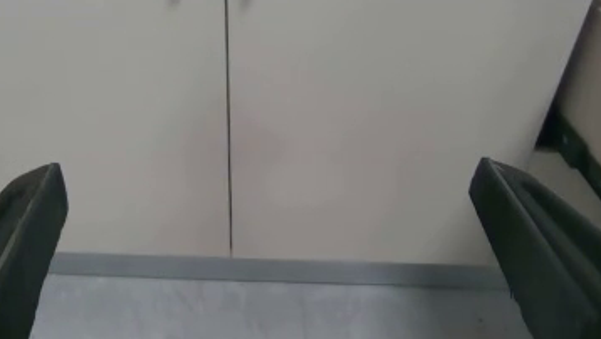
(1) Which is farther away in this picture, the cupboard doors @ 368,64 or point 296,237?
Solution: point 296,237
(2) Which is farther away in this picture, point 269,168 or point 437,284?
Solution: point 437,284
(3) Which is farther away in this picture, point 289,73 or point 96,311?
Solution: point 96,311
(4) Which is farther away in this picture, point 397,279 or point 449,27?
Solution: point 397,279
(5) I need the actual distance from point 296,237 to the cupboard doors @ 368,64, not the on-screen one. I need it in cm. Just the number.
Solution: 32.0
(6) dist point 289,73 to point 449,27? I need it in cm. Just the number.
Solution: 20.1
